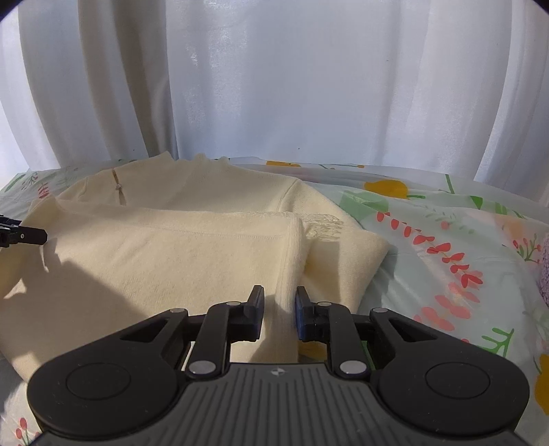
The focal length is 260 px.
Q: How far does the camera sit from the spot at pixel (467, 279)?
A: 18.0 centimeters
Q: The spot at pixel (116, 404) is how far from the camera?
A: 3.8 centimeters
Q: I wonder if the spot at pixel (183, 176) is further away from the camera than the spot at pixel (255, 313). Return a boolean.
A: True
Q: Give me the depth of the spot at pixel (165, 204).
A: 27.5 centimeters
